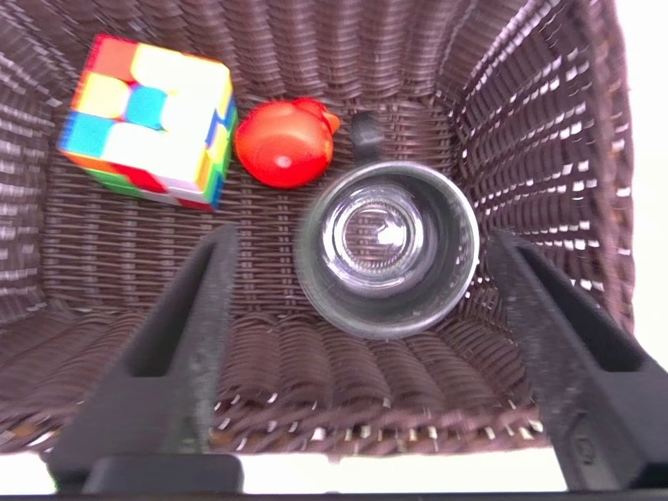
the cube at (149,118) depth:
19.1 cm.
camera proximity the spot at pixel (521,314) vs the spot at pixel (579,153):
The spot at pixel (521,314).
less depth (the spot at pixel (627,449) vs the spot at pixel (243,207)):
The spot at pixel (627,449).
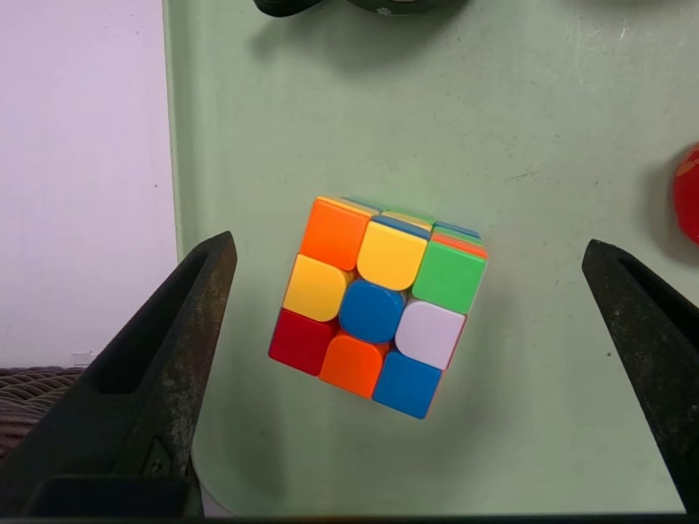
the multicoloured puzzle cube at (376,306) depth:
14.4 cm.
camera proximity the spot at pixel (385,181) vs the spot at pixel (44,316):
The spot at pixel (385,181).
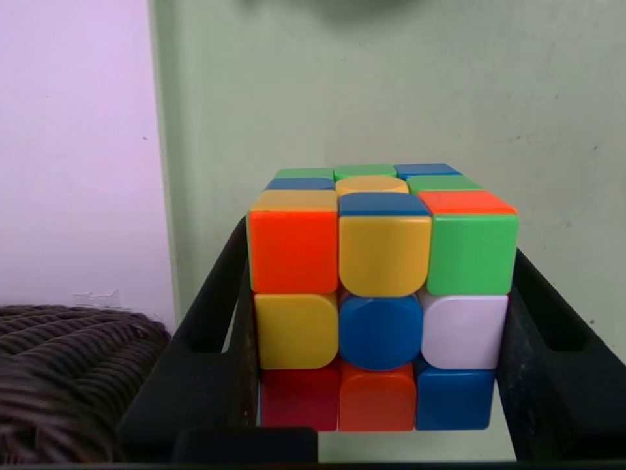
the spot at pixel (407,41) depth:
15.6 cm.
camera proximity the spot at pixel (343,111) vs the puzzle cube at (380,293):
The puzzle cube at (380,293).
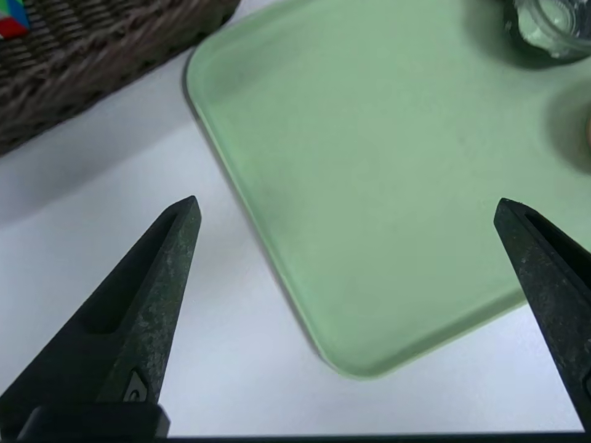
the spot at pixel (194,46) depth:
29.7 cm.
